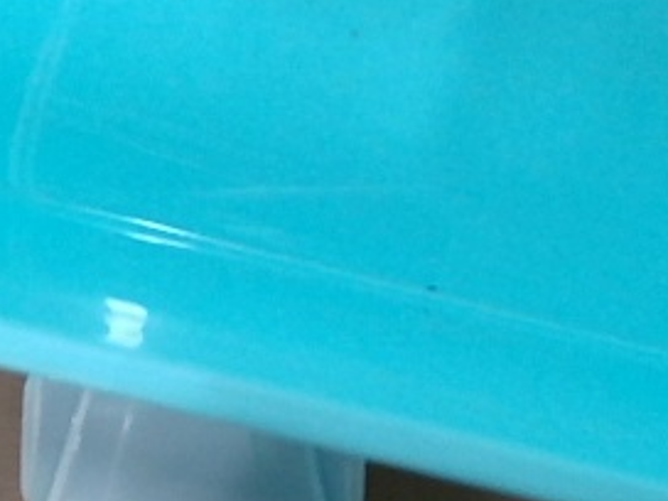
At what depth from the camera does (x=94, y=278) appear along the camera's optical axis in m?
0.131

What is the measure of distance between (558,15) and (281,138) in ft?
0.181

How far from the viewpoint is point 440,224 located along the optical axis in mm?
183

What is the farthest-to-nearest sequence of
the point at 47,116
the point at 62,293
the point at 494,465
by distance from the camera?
the point at 47,116 > the point at 62,293 > the point at 494,465

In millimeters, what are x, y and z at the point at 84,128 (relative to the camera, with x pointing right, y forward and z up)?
(-47, 180, 23)

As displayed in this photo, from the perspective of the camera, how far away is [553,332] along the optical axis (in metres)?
0.182

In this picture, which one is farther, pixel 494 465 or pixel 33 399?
pixel 33 399

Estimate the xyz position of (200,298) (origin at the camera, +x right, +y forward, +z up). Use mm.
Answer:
(-20, 138, -7)

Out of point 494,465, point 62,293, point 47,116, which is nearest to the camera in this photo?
point 494,465

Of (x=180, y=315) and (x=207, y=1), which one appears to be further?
(x=207, y=1)

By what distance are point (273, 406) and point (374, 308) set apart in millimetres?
81

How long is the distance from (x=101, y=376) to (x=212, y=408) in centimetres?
1.1

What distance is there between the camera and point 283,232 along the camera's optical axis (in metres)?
0.182

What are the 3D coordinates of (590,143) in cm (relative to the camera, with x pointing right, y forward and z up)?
(4.7, 18.4, 1.9)

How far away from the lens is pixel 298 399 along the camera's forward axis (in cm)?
8.6

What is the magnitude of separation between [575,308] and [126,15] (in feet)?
0.330

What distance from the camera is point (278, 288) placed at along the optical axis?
16.0 centimetres

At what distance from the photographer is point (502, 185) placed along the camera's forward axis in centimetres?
18.3

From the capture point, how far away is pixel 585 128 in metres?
0.184

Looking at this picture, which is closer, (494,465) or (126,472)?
(494,465)

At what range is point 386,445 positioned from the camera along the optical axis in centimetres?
8.4

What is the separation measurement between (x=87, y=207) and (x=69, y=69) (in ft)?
0.085

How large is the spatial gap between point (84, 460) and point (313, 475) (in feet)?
0.105
